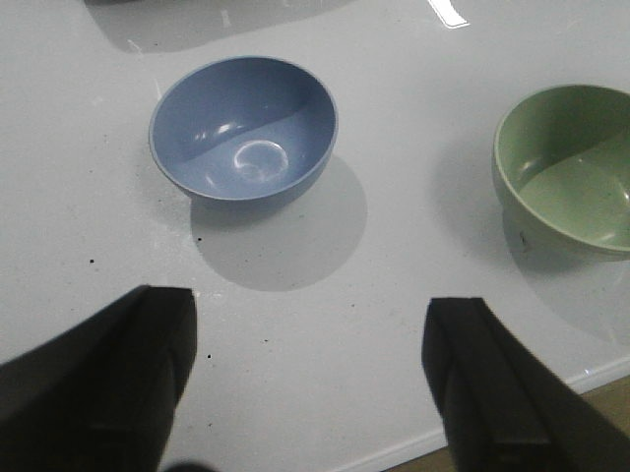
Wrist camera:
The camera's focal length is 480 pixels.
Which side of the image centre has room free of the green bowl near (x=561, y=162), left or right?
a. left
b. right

a

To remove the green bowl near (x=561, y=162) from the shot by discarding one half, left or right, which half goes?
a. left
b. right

b

